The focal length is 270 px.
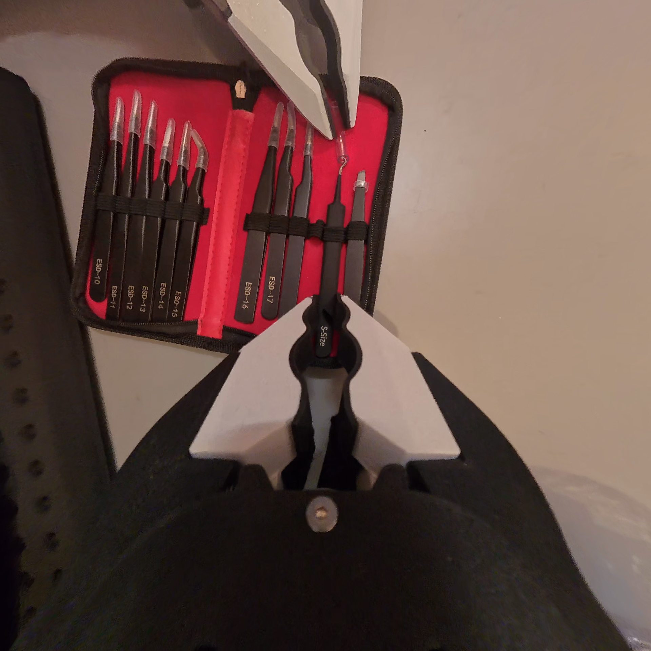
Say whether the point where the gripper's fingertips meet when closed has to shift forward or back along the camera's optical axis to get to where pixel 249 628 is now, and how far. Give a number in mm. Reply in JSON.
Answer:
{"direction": "back", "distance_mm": 115}

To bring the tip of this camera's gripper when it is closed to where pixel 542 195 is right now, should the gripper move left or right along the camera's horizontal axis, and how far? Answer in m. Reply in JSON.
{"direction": "right", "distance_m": 0.122}

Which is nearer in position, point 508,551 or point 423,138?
point 508,551

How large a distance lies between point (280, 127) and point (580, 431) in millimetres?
245

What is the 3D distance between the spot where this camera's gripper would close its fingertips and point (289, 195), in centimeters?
6.5

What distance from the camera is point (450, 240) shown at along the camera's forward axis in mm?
159

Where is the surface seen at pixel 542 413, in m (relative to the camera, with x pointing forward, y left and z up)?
(0.156, -0.124, -0.050)

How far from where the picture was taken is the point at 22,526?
164mm

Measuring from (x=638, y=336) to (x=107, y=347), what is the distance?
0.316 metres

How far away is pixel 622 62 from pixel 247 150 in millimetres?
212

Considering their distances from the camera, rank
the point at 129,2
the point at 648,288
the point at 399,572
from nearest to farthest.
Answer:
the point at 399,572 → the point at 648,288 → the point at 129,2

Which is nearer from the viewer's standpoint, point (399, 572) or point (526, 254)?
point (399, 572)

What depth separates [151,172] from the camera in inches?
6.61

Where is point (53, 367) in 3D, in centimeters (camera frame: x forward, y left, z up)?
(16.4, 16.3, -2.5)

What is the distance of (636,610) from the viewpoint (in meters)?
0.153

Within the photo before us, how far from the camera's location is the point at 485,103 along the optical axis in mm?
155

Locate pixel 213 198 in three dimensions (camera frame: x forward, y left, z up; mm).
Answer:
(165, 68, 77)

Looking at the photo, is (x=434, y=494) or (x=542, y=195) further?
(x=542, y=195)

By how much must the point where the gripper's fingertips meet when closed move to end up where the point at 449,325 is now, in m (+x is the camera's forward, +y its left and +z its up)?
(0.008, -0.072, -0.015)

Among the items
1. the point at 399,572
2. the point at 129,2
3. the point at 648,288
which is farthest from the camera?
the point at 129,2

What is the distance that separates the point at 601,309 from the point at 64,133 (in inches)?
13.58

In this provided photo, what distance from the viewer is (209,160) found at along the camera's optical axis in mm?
165

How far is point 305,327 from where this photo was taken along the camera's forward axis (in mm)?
106

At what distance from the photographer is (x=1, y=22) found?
18.0cm

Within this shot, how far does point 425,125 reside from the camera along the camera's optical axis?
159mm

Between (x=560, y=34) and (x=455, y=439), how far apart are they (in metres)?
0.229

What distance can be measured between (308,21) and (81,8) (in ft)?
0.487
